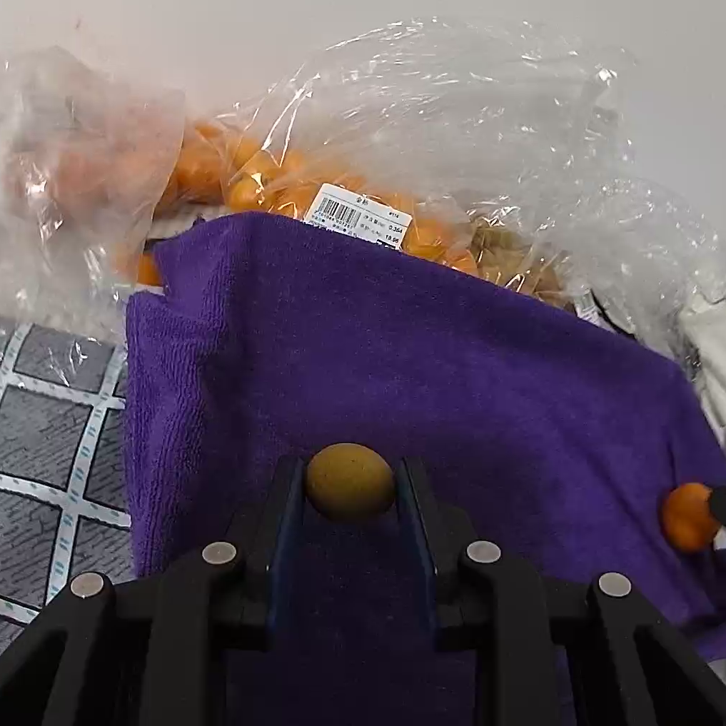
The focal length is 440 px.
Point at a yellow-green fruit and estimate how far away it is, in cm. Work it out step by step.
Location: (350, 482)
Opposite edges: (345, 443), (353, 520)
Span in pixels = √((353 − 345)² + (520 − 443)²) = 77 px
Real span ≈ 2.1 cm
Depth = focal length × real span / span in pixels = 440 × 2.1 / 77 = 12.0 cm
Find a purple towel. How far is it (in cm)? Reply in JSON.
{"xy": [286, 334], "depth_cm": 18.3}
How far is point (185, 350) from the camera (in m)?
0.126
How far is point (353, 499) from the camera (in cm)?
11.0
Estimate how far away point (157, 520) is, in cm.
9.2
